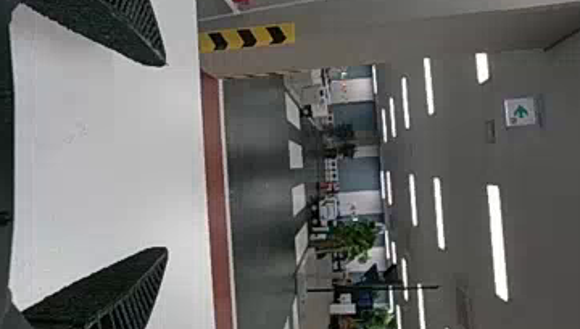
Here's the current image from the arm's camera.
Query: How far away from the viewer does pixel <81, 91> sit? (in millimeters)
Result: 354
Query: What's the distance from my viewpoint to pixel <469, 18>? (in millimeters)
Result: 2022
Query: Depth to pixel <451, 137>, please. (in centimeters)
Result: 520.6
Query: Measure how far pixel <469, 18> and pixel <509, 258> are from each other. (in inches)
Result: 108.5
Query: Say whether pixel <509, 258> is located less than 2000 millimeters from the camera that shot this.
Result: no
